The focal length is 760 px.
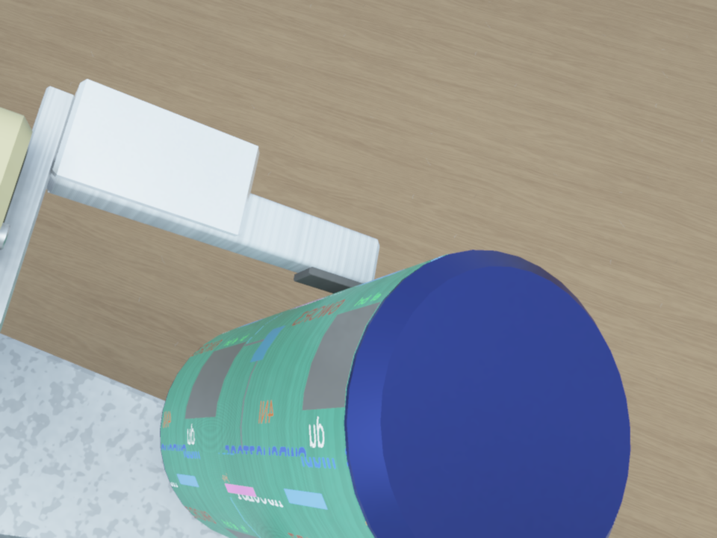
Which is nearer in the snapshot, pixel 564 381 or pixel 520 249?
pixel 564 381

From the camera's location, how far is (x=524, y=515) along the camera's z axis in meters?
0.133

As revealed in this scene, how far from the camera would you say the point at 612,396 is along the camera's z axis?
0.490ft

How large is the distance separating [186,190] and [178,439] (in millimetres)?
72

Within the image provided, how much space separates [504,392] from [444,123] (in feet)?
3.989

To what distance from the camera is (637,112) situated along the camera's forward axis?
1.316 m

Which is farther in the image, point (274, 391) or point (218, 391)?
point (218, 391)

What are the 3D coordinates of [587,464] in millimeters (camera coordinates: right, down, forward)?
(43, 37, 143)

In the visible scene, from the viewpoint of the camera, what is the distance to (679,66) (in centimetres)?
136.0

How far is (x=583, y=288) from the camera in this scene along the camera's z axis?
1167 mm

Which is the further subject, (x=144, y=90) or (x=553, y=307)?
(x=144, y=90)

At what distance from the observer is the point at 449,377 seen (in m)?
0.131

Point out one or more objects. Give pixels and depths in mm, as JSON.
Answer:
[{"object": "can", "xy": [407, 412], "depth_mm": 125}]

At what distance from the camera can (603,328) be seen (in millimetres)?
1137

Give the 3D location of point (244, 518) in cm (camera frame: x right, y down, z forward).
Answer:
(-2.7, 5.8, 17.7)

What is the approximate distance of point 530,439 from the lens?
137 mm

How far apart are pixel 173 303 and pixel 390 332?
1.084 m

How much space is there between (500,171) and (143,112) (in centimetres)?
114.1
